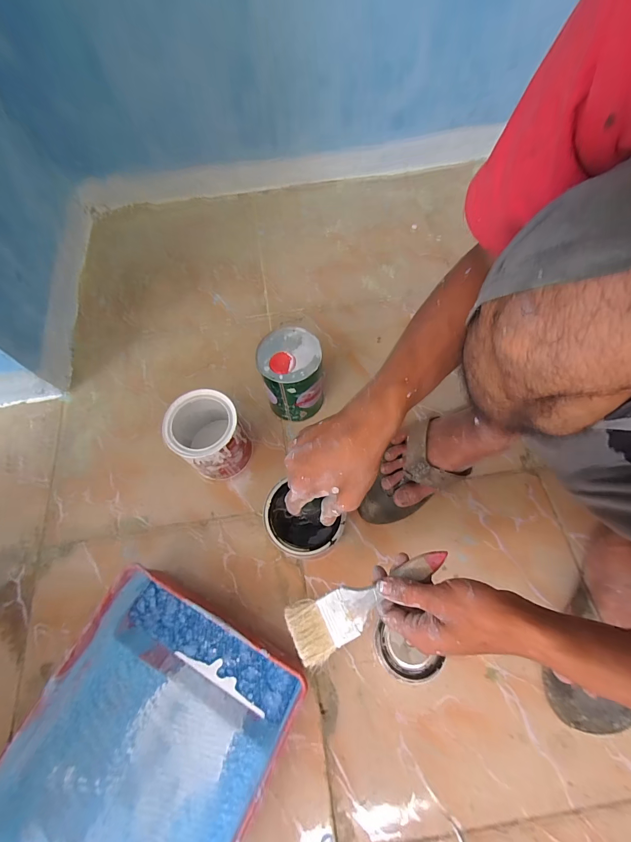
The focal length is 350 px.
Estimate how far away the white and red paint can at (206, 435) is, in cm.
54.9
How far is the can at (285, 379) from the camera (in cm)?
58.1
